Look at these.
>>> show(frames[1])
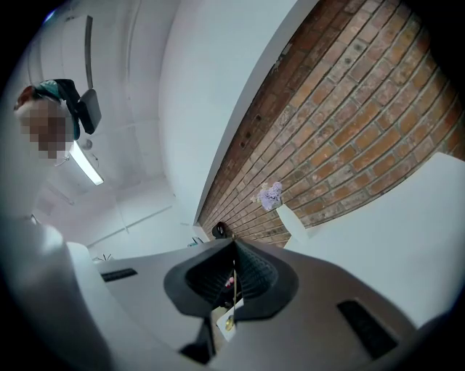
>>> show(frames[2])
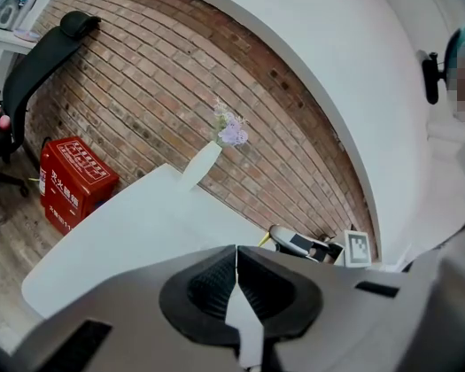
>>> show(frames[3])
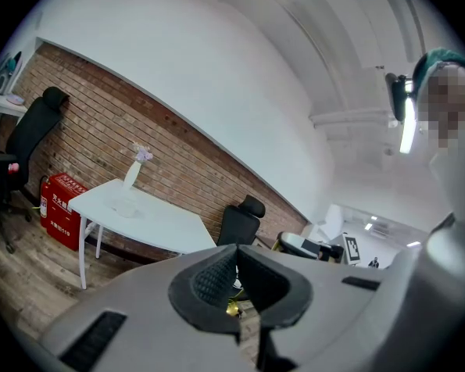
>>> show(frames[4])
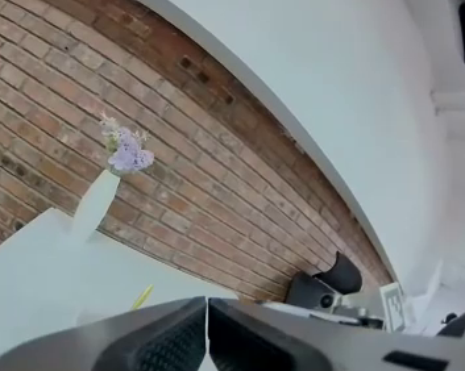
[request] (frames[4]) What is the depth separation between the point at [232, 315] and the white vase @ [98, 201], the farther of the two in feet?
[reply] 1.2 ft, approximately.
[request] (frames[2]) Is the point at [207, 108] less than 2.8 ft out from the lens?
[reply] yes
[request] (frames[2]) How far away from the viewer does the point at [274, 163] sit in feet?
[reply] Estimated at 2.2 ft.
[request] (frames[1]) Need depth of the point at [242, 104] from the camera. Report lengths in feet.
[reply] Close to 1.5 ft.
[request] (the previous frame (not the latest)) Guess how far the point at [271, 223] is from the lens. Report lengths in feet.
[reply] 6.0 ft or so.
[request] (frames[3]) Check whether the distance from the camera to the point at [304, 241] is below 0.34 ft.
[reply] no
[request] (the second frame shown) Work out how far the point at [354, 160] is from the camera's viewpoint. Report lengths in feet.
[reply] It's 2.0 ft away.
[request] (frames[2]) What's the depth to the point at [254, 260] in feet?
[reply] Maybe 0.3 ft.
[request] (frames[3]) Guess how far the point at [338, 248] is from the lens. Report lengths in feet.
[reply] 0.5 ft.
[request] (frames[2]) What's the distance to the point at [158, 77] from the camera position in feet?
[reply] It's about 1.5 ft away.
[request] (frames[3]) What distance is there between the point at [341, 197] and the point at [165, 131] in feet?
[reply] About 12.2 ft apart.
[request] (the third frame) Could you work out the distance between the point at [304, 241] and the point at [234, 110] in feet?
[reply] Best guess: 3.8 ft.
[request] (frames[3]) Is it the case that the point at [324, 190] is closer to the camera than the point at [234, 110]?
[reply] no
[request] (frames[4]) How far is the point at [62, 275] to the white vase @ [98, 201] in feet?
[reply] approx 0.7 ft
